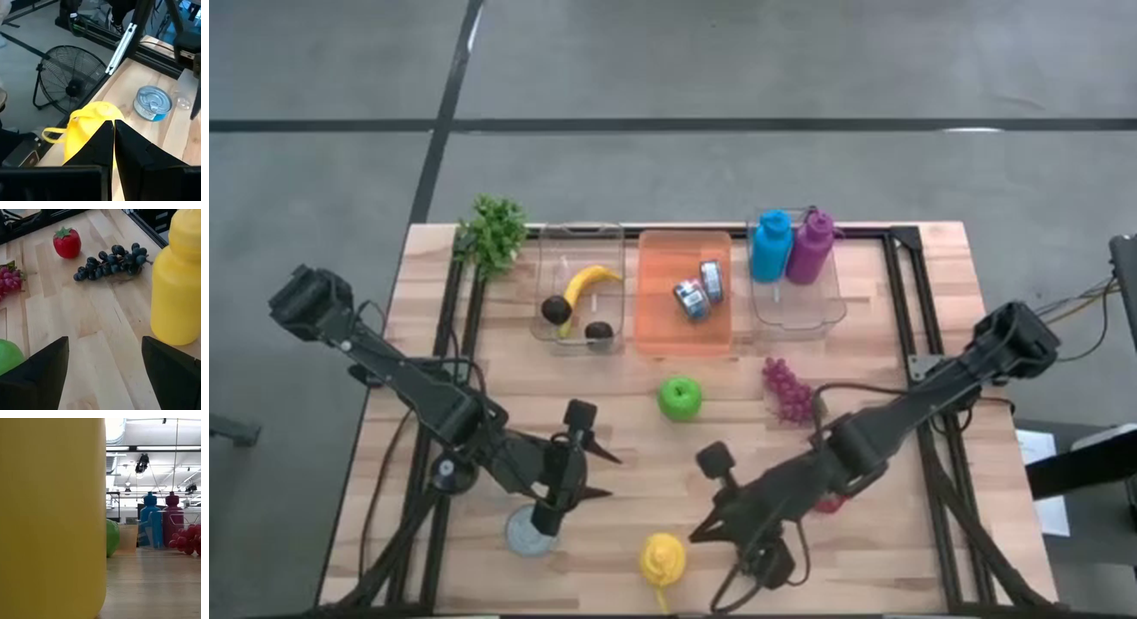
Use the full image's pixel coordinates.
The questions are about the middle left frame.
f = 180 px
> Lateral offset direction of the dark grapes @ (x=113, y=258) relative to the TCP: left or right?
Right.
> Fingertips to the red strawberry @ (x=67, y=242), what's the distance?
Approximately 34.1 cm.
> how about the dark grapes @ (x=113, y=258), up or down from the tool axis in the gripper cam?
Up.
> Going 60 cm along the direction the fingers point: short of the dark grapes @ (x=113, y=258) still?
No.
